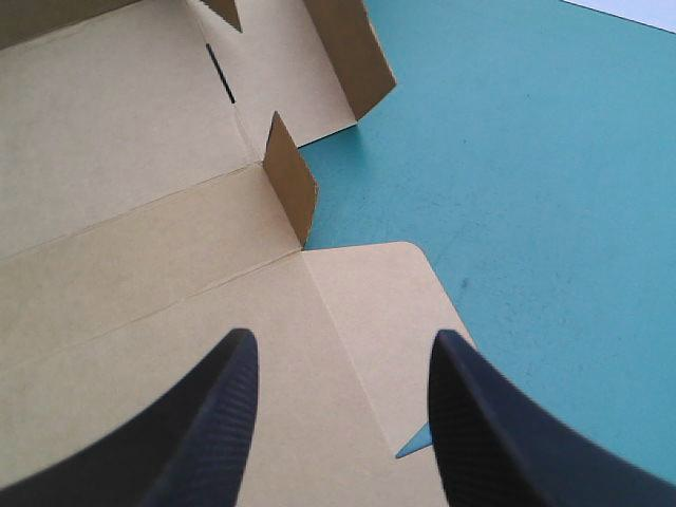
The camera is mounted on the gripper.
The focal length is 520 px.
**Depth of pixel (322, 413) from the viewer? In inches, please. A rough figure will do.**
16 in or so.

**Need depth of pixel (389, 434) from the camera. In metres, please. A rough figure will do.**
Somewhere near 0.40 m.

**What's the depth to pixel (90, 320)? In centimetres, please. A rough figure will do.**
Roughly 42 cm.

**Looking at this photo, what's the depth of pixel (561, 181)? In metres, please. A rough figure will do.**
Pixel (561, 181) sits about 0.49 m away.

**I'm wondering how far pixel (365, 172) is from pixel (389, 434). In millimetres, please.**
approx 230 mm

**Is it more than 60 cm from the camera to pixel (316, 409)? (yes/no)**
no

